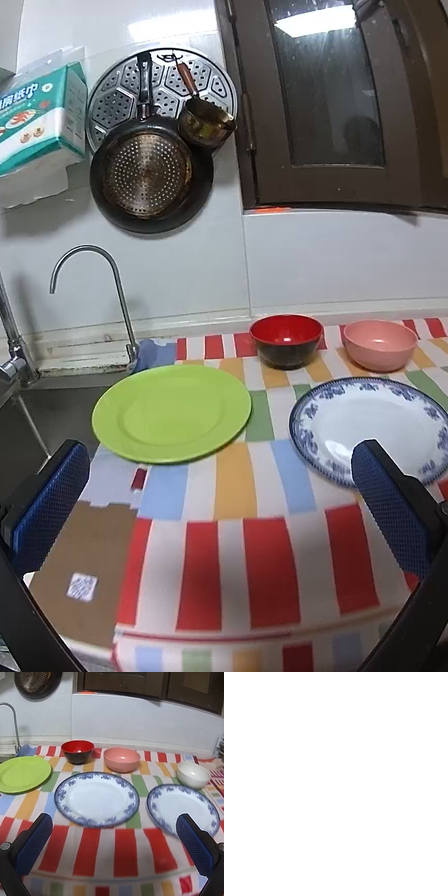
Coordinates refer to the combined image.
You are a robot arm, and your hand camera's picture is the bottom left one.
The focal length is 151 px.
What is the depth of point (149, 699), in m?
0.527
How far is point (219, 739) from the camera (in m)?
0.583
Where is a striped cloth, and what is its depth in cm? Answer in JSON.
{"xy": [88, 836], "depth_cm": 26.4}
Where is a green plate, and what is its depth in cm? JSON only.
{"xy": [21, 775], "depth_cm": 40.0}
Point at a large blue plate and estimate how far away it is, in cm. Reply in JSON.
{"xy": [97, 798], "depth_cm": 36.4}
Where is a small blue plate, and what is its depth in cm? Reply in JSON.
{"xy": [183, 809], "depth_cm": 34.8}
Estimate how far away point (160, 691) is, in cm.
47.3
